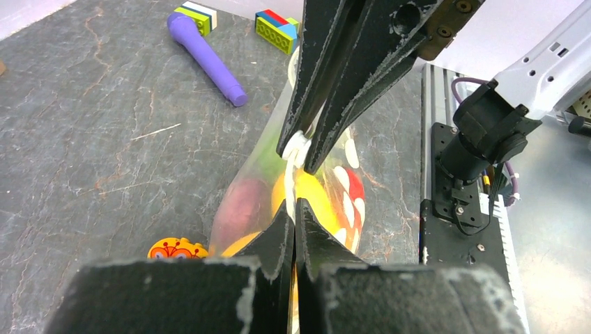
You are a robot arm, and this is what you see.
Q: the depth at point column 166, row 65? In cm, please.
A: 51.4
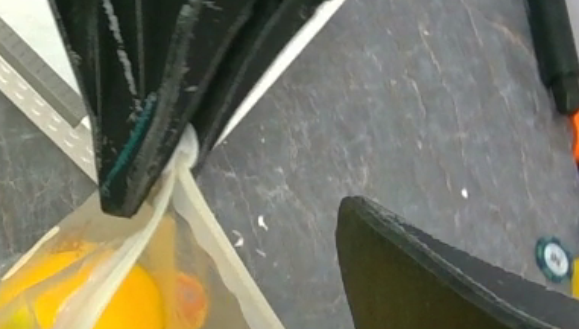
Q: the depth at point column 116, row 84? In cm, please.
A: 17.5
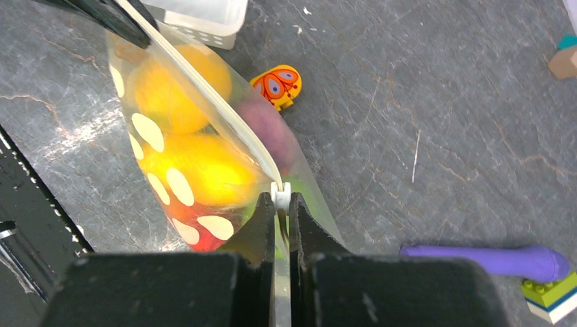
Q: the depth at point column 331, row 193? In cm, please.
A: 36.9
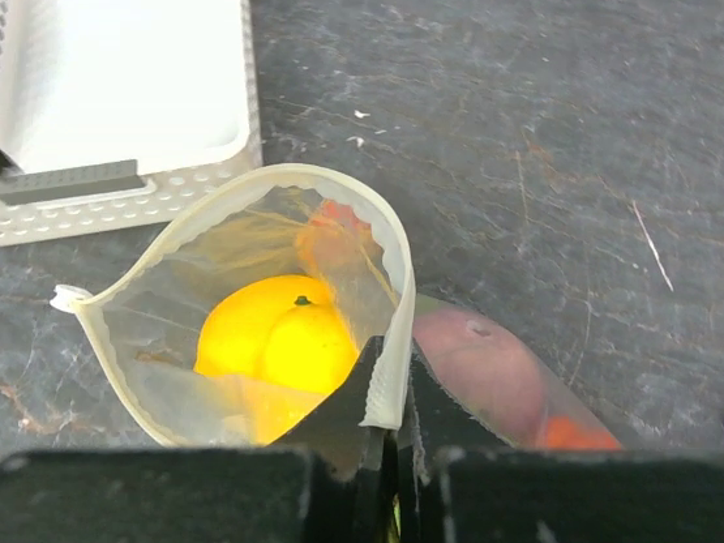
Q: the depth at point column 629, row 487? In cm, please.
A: 3.2
